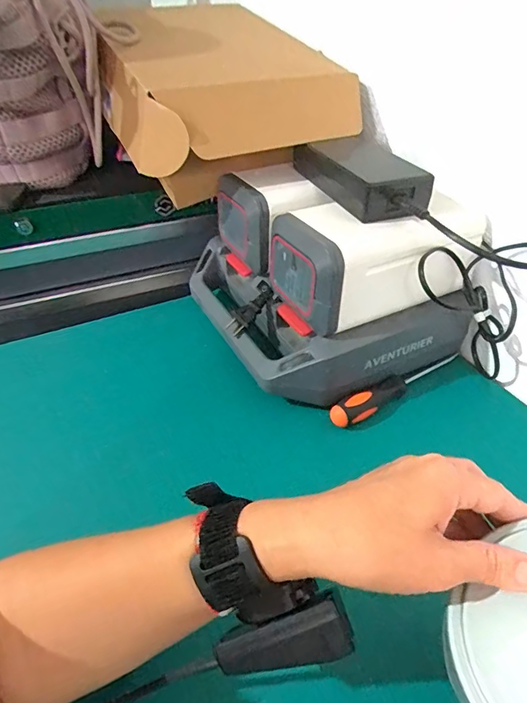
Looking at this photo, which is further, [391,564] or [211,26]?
[211,26]

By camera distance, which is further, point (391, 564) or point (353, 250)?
point (353, 250)

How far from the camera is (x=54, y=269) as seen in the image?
0.611m

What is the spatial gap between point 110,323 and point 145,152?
8.15 inches

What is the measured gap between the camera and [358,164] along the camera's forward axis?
0.574m

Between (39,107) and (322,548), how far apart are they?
56.3cm

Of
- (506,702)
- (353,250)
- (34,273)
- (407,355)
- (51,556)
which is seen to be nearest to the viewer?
(506,702)

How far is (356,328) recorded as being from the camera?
0.446 m

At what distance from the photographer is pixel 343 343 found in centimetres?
42.8

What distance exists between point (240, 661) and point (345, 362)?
0.260m

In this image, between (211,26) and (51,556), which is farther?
(211,26)

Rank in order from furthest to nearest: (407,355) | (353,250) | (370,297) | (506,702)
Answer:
1. (407,355)
2. (370,297)
3. (353,250)
4. (506,702)

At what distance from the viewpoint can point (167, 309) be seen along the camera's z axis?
0.593 meters

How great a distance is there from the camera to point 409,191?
405 mm

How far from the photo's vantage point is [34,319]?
2.107 feet

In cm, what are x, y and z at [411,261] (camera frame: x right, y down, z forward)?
(14.0, -8.5, 42.4)

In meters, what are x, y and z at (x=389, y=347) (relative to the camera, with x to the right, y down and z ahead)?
(0.126, -0.004, 0.449)

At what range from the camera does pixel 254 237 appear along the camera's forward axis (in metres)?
0.493

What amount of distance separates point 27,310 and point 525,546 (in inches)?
24.74

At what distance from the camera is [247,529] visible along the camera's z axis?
0.225 metres

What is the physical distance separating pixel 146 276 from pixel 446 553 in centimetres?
58.1

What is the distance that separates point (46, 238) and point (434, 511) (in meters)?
0.550

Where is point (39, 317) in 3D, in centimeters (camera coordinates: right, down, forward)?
(-32.1, -4.8, 64.4)
